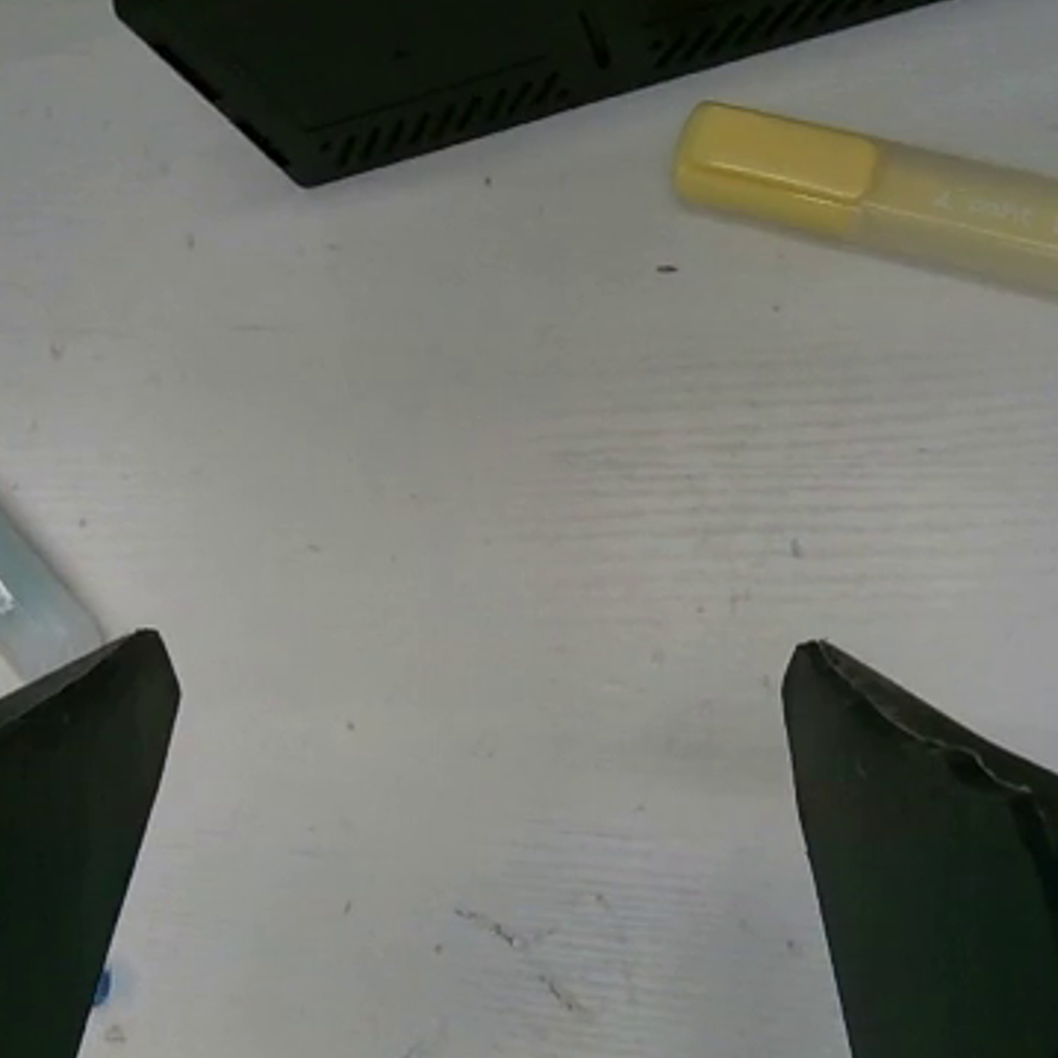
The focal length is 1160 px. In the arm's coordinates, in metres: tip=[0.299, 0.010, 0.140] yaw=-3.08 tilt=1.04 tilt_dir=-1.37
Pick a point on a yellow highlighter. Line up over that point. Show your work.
Yellow highlighter: at (944, 207)
Going straight down, the gripper lands at: (621, 681)
Gap right in the image ≈ 0.073 m
Gap up in the image ≈ 0.103 m
Image right, in the arm's axes = (cos(yaw), sin(yaw)) = (cos(-3.08), sin(-3.08)) = (-0.998, -0.062)
Image up, in the arm's axes = (-sin(yaw), cos(yaw)) = (0.062, -0.998)
Move = gap right × image right + gap up × image up = 0.073 × (-0.998, -0.062) + 0.103 × (0.062, -0.998) = (-0.066, -0.107) m
Target = tip + move = (0.299, 0.010) + (-0.066, -0.107) = (0.233, -0.097) m
Length of the move = √((-0.066)² + (-0.107)²) = 0.126 m
Lined up already (within 0.02 m)? 0.126 ≥ 0.02, so no
